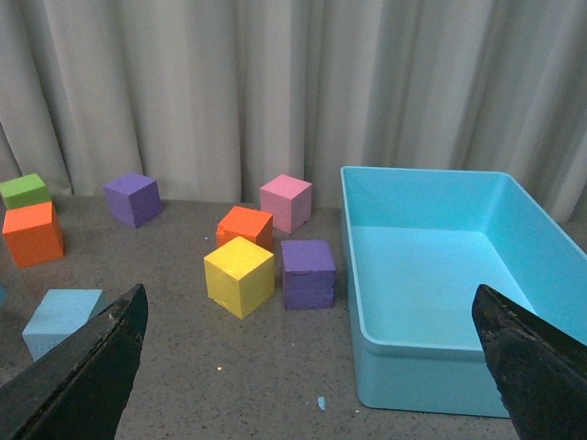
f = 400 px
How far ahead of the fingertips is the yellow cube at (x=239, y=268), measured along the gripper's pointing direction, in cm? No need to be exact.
27cm.
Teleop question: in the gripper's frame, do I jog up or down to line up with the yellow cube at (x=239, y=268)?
Down.
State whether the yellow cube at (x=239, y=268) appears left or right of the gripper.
Left.
